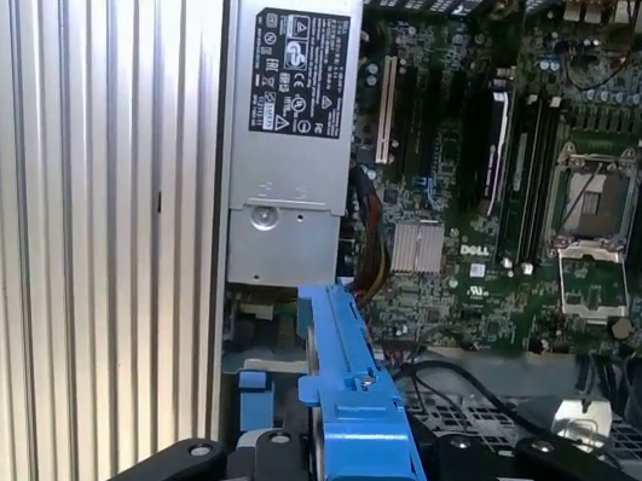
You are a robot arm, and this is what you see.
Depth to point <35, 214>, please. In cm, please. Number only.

42.3

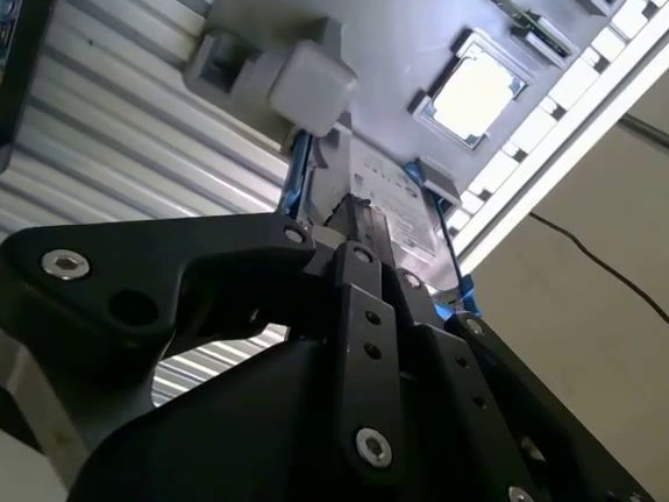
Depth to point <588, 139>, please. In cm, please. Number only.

33.8

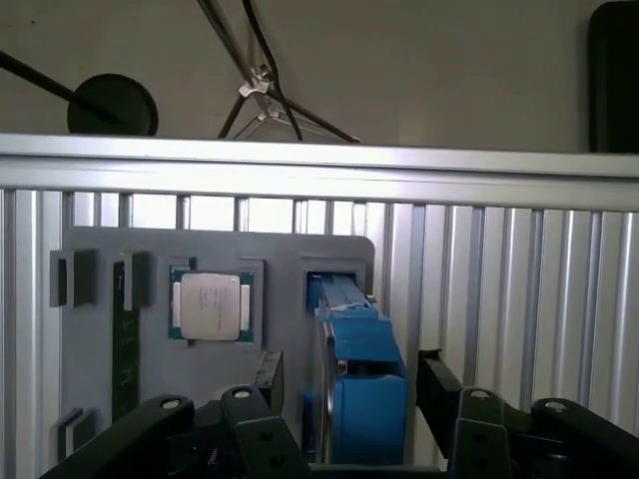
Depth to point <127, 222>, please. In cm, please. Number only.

26.6

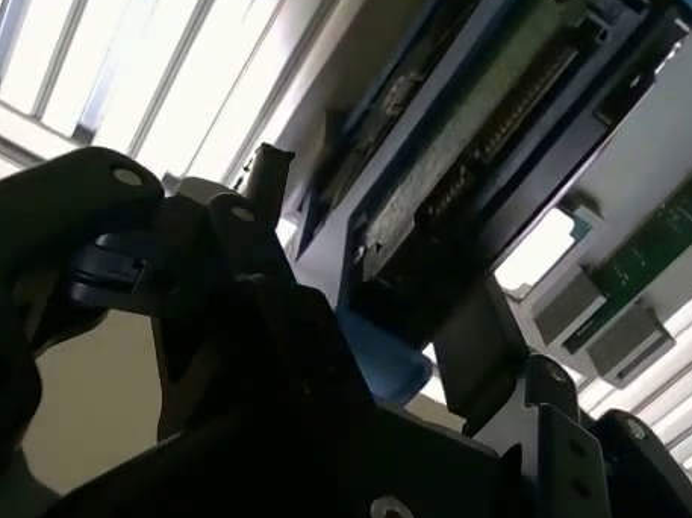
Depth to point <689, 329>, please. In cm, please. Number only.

30.7

